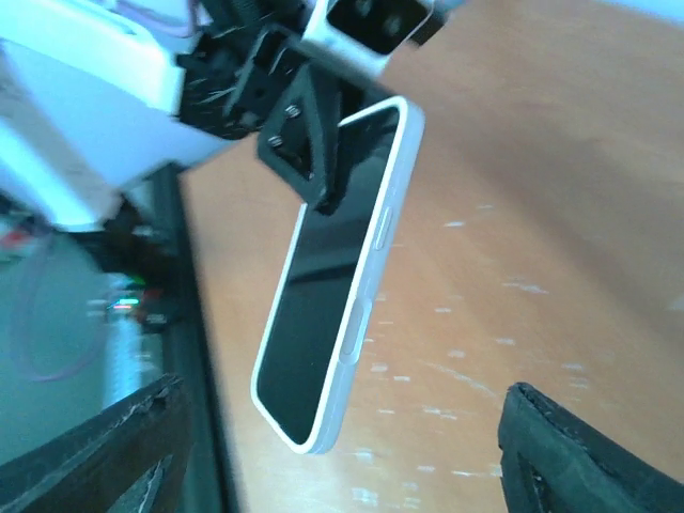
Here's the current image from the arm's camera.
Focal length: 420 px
Please report the distance between the lens and the surface at (527, 488).
Answer:
8.0 centimetres
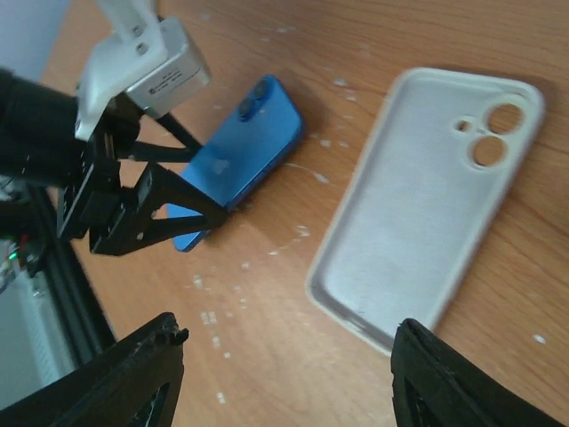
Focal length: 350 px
Please report the distance between the lens and the surface at (276, 221).
Answer:
25.4 centimetres
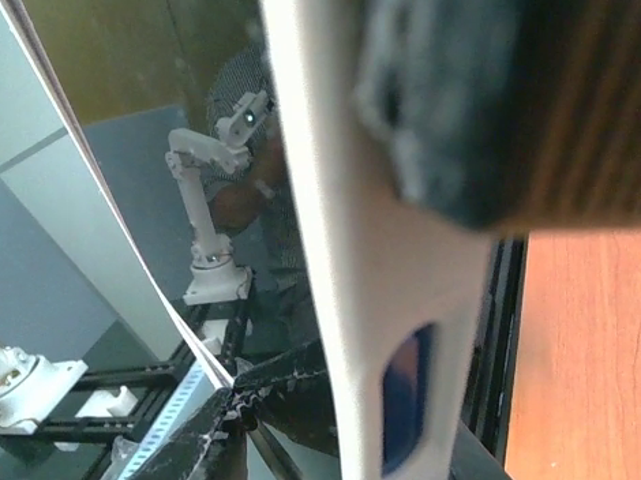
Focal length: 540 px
Please report the distance between the lens and the surface at (580, 477).
Answer:
42.2 centimetres
